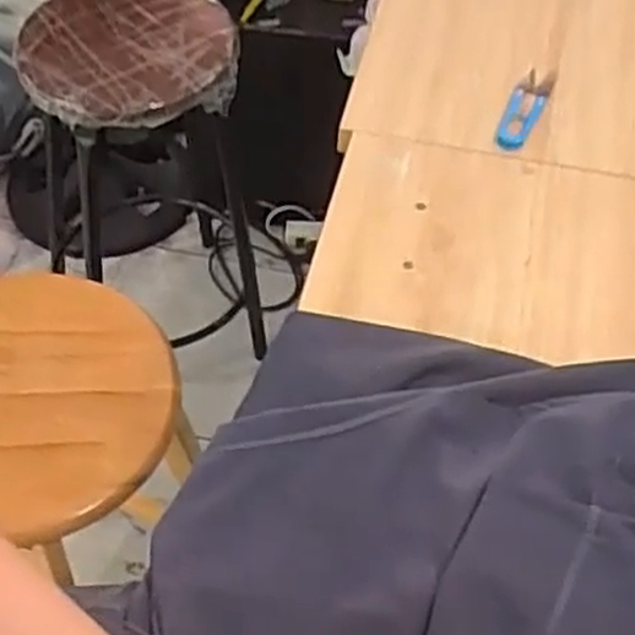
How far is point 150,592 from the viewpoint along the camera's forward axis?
0.491m

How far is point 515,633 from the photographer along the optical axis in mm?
473

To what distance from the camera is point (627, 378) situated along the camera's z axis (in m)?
0.594

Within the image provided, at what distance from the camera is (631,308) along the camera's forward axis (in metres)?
0.688

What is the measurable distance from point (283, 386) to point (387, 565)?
0.469 ft

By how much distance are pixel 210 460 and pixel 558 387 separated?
0.752ft

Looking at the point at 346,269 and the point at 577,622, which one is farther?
the point at 346,269

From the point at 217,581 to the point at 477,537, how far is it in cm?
14.5

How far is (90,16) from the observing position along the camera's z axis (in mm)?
1168

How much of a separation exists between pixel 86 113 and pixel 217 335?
0.520 metres

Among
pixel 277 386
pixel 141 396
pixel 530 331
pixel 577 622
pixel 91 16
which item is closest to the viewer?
pixel 577 622

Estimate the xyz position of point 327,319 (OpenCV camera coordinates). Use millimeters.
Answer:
(7, 1, 653)

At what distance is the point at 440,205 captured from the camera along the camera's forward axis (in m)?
0.733

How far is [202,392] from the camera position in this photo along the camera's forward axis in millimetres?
1499

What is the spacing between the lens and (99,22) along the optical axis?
45.72 inches

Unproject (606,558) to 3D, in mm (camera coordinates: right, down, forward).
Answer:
(153, 128, 488)

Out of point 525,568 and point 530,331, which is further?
point 530,331

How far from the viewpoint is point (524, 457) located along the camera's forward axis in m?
0.549

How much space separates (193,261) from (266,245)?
0.141m

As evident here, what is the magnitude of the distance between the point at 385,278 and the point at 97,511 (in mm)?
303

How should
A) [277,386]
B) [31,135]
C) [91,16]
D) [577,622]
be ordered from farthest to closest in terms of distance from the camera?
1. [31,135]
2. [91,16]
3. [277,386]
4. [577,622]

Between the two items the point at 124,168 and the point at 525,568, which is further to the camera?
the point at 124,168

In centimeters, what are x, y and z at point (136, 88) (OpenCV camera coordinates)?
(-21.9, -27.6, 110.0)
